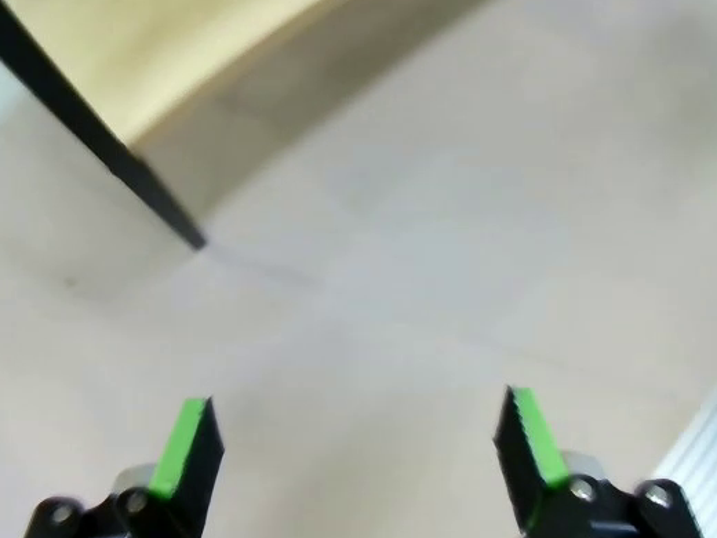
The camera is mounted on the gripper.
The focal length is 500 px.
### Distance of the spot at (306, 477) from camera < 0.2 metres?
no

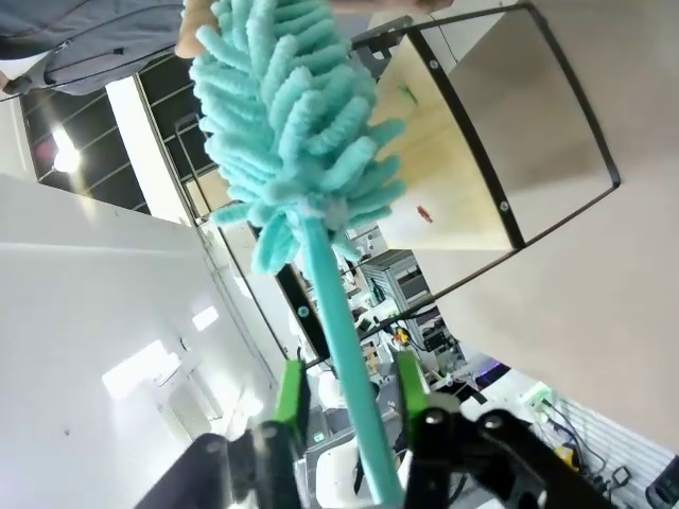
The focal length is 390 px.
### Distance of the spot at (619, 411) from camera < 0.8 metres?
yes

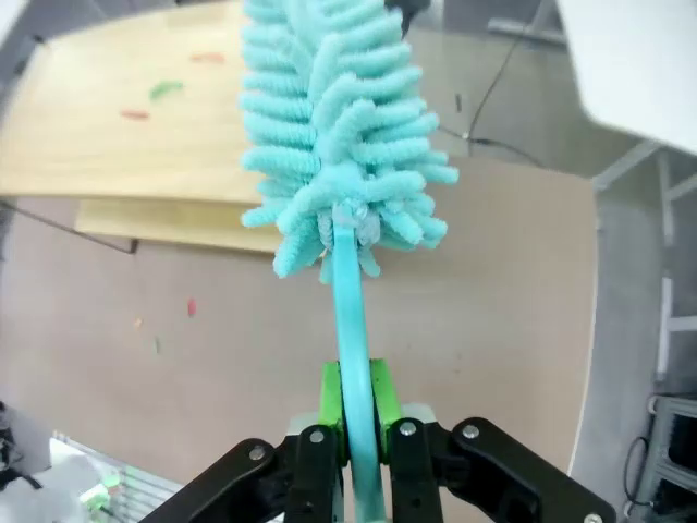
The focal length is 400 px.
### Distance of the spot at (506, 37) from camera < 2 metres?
yes

